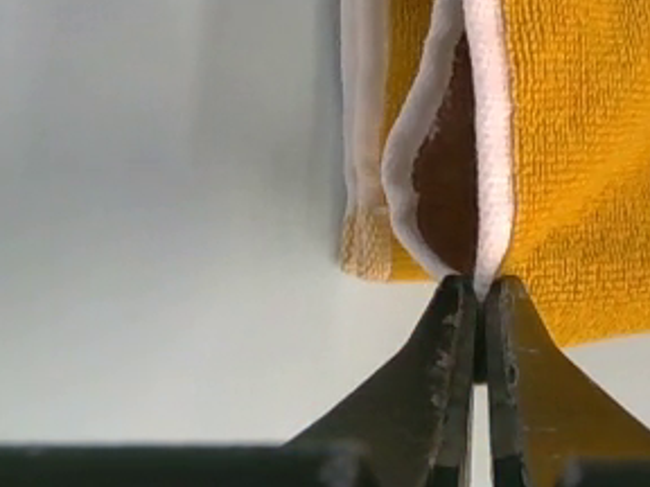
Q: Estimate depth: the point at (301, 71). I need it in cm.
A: around 18.2cm
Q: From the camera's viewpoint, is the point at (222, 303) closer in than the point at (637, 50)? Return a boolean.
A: false
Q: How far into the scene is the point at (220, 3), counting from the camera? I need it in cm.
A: around 17.2cm
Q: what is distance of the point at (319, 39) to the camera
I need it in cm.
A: around 18.1cm
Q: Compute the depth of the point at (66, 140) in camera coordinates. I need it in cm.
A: around 16.9cm
